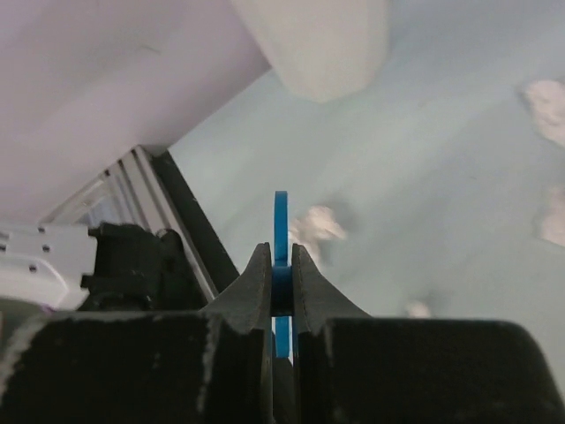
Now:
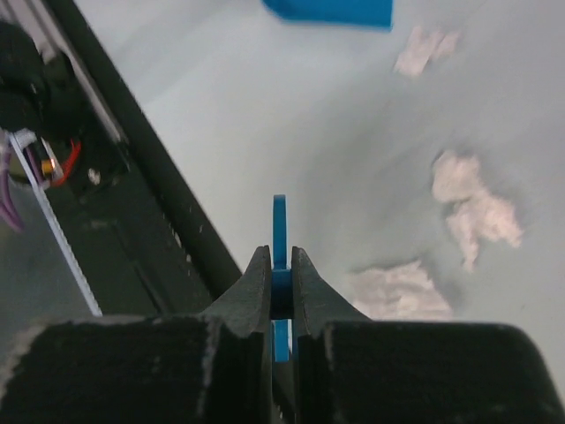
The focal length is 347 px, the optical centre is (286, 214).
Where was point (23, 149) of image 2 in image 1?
hidden
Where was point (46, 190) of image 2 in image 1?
hidden
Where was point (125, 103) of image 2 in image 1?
[228, 280]
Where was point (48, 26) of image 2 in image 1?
[160, 206]
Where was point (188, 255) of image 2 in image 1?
out of view
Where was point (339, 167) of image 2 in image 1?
hidden
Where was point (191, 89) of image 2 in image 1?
hidden
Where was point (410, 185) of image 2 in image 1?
out of view
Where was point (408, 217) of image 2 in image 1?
out of view
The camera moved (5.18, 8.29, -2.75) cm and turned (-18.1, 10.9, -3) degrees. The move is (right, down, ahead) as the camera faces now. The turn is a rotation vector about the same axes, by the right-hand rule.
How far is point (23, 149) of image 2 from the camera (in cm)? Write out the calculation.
Same point in image 1: hidden, so can't triangulate
Depth by eye ≈ 44.7 cm
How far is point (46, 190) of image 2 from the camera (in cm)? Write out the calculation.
Same point in image 1: hidden, so can't triangulate
Depth by eye ≈ 42.7 cm
